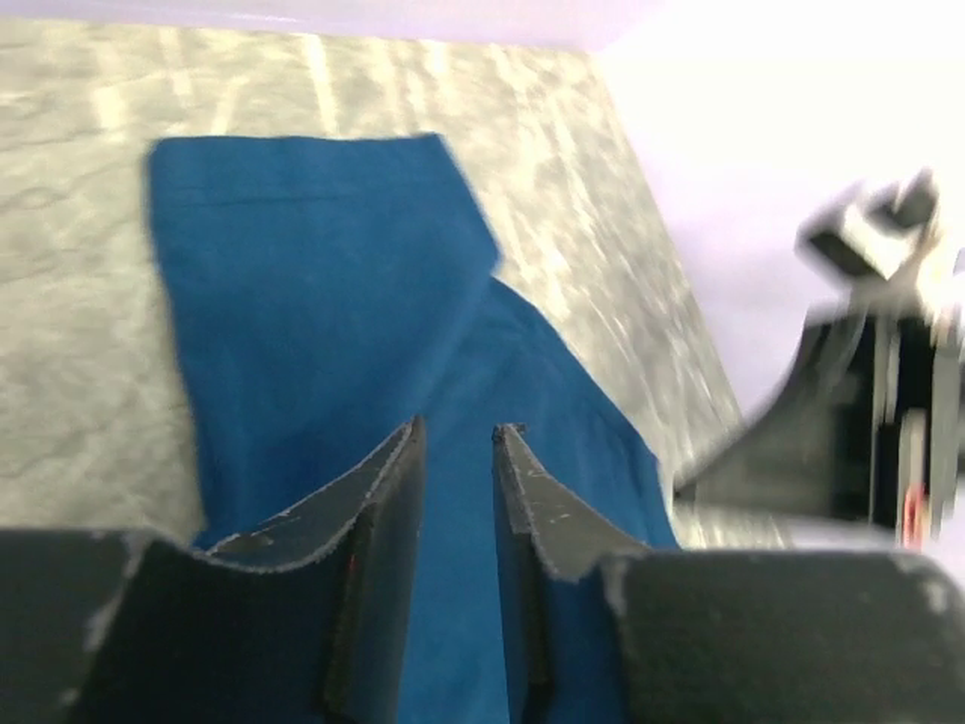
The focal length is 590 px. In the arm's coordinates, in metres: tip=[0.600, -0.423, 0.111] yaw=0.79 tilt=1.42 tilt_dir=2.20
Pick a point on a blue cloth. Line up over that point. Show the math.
Blue cloth: at (340, 309)
Where the gripper would land: (286, 490)
Error right in the picture ≈ 0.007 m
Error up in the picture ≈ 0.071 m
Picture right, in the arm's axes = (cos(yaw), sin(yaw)) = (cos(0.79), sin(0.79)) = (0.704, 0.710)
Picture up, in the arm's axes = (-sin(yaw), cos(yaw)) = (-0.710, 0.704)
Move = error right · picture right + error up · picture up = 0.007 · (0.704, 0.710) + 0.071 · (-0.710, 0.704) = (-0.045, 0.055) m
Goal = tip + move = (0.600, -0.423) + (-0.045, 0.055) = (0.555, -0.368) m
Distance to move = √((-0.045)² + 0.055²) = 0.071 m
Lined up to begin with (within 0.02 m)? 0.071 ≥ 0.02, so no
